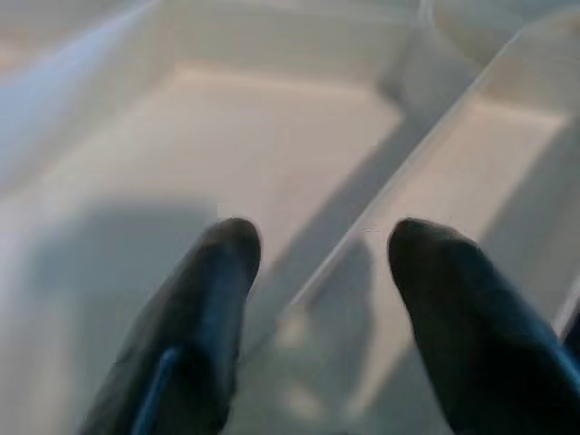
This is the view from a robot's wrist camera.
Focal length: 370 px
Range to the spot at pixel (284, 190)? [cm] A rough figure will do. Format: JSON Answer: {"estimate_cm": 15}
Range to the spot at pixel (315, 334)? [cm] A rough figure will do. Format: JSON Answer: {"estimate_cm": 11}
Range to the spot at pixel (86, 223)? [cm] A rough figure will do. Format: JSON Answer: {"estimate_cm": 14}
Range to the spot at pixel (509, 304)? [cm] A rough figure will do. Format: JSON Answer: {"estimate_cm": 6}
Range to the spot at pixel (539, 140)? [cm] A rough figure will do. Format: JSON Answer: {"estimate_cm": 16}
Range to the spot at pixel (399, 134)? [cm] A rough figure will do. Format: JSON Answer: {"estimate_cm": 17}
